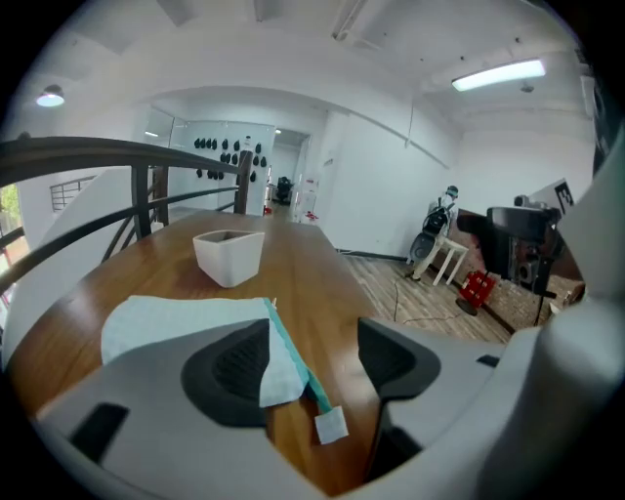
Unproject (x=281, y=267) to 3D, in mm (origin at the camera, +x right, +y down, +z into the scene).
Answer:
(-71, 47, 325)

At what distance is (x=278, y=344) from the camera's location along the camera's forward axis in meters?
0.144

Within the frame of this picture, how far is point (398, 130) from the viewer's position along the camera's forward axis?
169.1cm

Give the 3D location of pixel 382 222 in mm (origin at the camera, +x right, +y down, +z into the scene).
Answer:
(1141, -400, 2272)

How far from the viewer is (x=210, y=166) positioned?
0.814 metres

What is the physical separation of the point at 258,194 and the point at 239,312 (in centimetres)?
382.3

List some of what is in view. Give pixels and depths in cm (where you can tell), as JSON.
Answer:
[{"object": "teal zipper", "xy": [293, 360], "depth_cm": 13.0}, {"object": "pouch", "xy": [176, 321]}]

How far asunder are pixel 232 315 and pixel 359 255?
244.1 cm

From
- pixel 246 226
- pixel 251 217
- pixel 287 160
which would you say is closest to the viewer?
pixel 246 226

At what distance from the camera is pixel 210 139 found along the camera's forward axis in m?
2.663

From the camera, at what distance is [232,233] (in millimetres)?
299

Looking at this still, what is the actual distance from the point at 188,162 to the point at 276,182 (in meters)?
5.762

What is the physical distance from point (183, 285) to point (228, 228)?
12.42 inches

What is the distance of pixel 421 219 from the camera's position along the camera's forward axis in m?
2.418

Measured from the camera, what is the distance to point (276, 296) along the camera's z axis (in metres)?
0.237

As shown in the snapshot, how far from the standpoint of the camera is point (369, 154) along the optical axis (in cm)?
182.7

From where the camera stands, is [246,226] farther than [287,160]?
No

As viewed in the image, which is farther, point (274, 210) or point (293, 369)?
point (274, 210)
